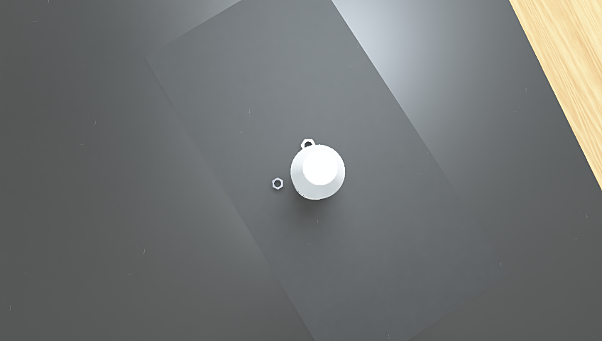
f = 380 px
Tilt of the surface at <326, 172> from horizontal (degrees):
0 deg
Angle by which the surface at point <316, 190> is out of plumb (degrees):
26 deg
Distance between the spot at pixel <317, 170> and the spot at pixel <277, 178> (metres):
0.144 m
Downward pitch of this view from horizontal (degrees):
85 deg
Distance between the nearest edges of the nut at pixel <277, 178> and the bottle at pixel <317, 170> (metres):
0.012 m
